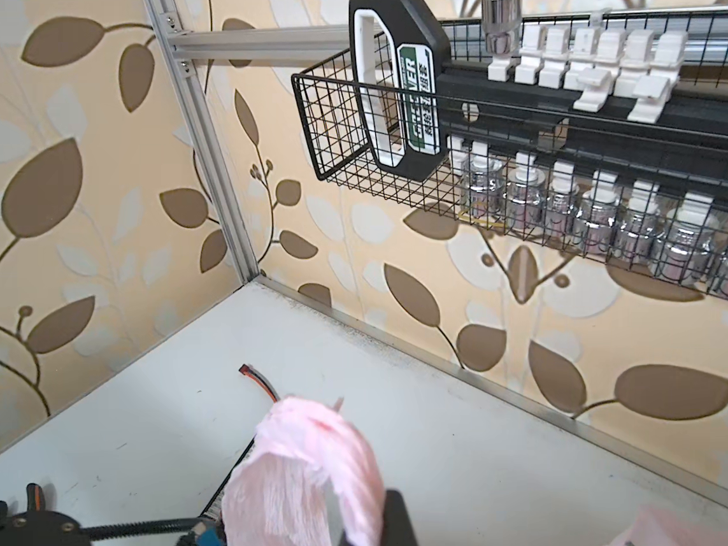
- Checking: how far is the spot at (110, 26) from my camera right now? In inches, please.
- Depth: 25.9 inches.
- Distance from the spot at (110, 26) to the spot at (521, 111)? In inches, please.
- Straight line: 26.7 inches.
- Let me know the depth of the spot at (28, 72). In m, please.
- 0.598 metres from the camera.
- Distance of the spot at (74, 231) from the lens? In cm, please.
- Maybe 69.1 centimetres.
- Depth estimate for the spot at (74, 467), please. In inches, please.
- Close to 23.2 inches.
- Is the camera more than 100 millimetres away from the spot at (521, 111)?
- Yes
